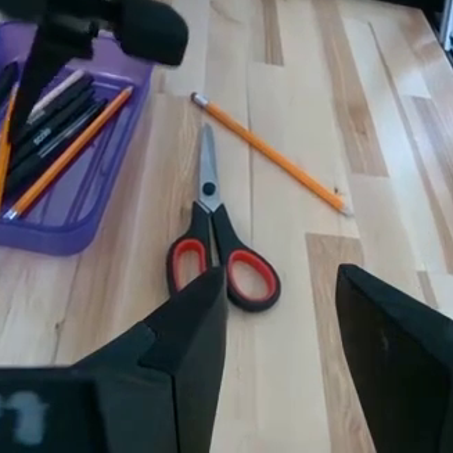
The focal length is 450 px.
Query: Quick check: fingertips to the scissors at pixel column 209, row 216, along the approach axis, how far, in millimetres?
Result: 222 millimetres
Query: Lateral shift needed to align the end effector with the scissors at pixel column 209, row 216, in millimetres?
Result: 38 millimetres to the left
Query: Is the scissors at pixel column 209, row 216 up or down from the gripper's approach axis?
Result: down
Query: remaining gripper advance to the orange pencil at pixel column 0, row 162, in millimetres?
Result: 199 millimetres
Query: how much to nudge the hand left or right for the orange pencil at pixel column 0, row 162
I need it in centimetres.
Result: 17.7 centimetres to the left
